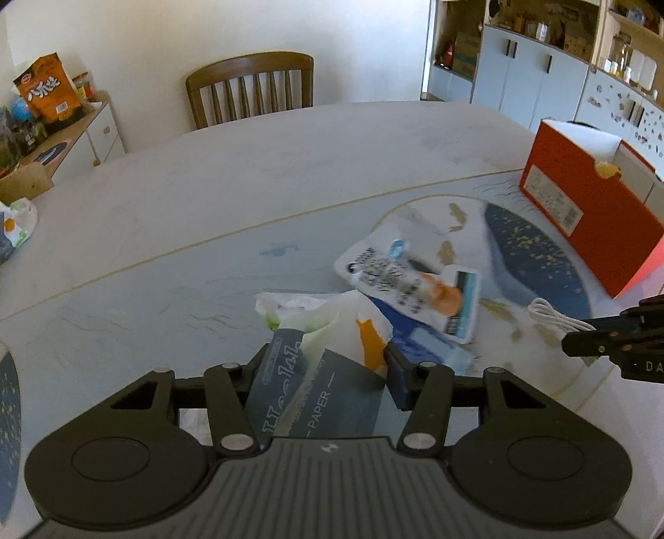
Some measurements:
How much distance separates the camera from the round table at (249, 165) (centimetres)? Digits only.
38.2

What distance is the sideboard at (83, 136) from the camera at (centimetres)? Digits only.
55.5

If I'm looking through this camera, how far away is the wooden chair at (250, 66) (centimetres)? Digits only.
87.0

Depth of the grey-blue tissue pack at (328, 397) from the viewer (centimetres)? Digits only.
10.6

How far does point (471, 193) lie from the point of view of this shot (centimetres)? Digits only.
34.6

